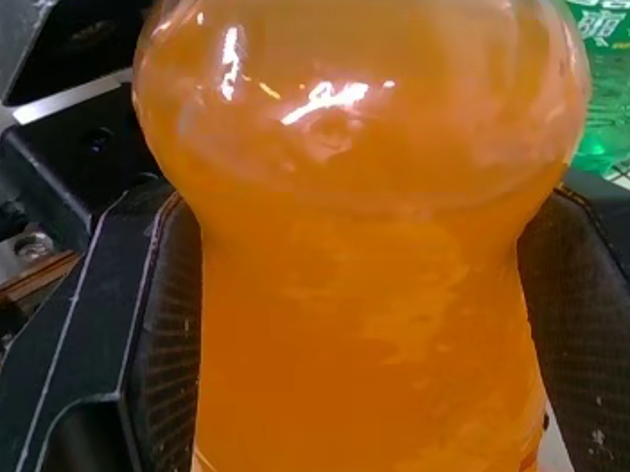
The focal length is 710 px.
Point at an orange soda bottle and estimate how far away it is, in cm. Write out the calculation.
Position in the image: (363, 81)
Edge pixels: (160, 163), (566, 163)
Apparent span = 566 − 160 = 406 px
Real span ≈ 4.5 cm
Distance = focal length × real span / apparent span = 710 × 4.5 / 406 = 7.9 cm
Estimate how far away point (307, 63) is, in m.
0.07
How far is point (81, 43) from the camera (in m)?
0.11
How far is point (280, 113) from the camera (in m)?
0.07
